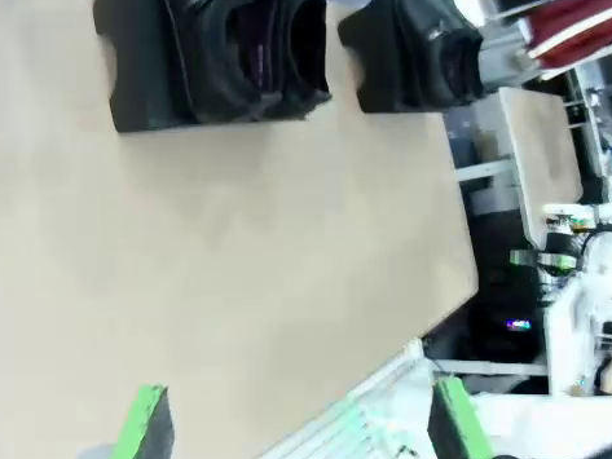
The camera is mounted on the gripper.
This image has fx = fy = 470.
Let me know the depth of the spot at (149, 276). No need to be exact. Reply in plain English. In camera coordinates, the spot at (149, 276) has a depth of 45 cm.
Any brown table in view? Yes
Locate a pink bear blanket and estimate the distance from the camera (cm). There isn't a pink bear blanket in this view.
